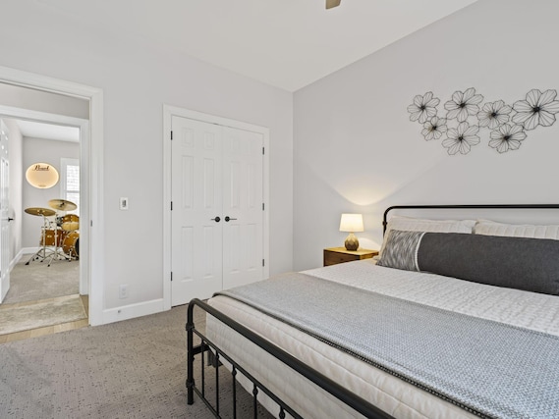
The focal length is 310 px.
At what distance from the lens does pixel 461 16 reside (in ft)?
8.82

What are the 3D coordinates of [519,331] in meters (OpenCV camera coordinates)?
(0.88, 0.45, 1.16)

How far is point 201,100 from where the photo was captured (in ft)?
11.3

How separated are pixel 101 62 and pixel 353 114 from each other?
104 inches

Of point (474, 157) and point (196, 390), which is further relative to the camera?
point (474, 157)

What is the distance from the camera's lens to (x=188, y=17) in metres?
2.66

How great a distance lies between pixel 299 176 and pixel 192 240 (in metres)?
1.76

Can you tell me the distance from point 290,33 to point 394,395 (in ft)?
10.0

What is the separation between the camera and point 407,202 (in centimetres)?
307

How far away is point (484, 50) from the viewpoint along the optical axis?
2565 mm

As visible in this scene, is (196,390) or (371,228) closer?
(196,390)

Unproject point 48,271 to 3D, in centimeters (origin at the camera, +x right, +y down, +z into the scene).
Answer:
(-375, 100, 482)

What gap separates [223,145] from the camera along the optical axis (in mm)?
3624

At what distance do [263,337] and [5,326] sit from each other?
9.14 ft

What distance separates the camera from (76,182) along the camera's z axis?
23.2 ft

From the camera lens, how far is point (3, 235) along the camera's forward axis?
3.42 m

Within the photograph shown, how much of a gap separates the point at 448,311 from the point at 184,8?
2.89 metres

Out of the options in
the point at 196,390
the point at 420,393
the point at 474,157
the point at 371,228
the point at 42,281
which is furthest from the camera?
the point at 42,281

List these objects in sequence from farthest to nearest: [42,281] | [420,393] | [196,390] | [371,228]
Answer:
[42,281]
[371,228]
[196,390]
[420,393]

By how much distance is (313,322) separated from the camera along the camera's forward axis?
4.09 feet

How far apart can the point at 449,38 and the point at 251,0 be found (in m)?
1.77

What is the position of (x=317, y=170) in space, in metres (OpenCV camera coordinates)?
(0.49, -0.51, 4.02)

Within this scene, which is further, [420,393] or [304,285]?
[304,285]
